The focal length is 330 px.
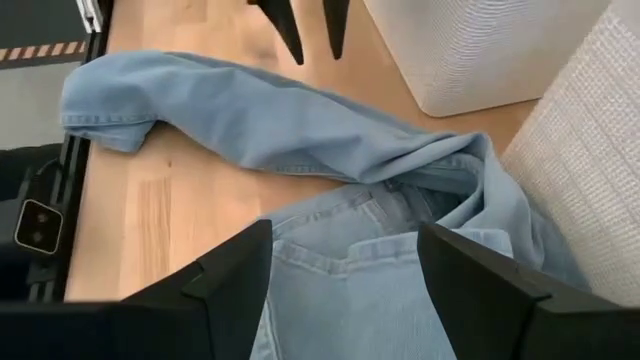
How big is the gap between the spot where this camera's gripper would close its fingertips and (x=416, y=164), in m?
0.200

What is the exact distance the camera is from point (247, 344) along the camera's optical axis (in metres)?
0.078

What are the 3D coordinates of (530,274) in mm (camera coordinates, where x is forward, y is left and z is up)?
(67, -44, -20)

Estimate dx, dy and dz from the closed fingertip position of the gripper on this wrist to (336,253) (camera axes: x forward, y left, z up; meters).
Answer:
(0.184, -0.005, -0.047)

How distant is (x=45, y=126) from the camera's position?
0.391 metres

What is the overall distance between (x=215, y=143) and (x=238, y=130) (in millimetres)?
30

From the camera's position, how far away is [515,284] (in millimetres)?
63

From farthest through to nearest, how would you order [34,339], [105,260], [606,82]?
[105,260], [606,82], [34,339]

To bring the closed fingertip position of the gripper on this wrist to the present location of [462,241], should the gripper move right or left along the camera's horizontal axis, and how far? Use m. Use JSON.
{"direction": "right", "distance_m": 0.028}

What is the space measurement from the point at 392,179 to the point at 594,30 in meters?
0.188

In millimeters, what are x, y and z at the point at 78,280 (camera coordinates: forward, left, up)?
(309, 232, -96)

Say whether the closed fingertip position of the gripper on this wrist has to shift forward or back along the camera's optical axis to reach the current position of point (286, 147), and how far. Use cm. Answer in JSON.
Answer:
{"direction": "forward", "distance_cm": 21.4}

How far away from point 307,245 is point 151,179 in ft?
0.647

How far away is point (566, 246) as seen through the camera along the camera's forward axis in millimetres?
272

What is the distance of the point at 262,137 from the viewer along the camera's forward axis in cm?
33.1

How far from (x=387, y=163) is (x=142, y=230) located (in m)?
0.257

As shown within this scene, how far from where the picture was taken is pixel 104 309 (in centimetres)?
3.4

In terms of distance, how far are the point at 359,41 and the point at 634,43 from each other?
0.318 meters

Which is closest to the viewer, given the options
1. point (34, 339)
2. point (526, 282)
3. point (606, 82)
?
point (34, 339)

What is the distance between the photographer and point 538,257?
0.264 m

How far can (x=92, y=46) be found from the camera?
17.87 inches

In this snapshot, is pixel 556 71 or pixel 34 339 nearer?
pixel 34 339

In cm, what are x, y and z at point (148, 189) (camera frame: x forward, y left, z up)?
(35.3, 18.7, -0.9)

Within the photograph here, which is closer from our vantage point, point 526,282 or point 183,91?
point 526,282

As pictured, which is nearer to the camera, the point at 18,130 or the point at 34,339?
the point at 34,339

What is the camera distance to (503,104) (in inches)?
15.79

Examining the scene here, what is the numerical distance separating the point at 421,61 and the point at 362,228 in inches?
8.16
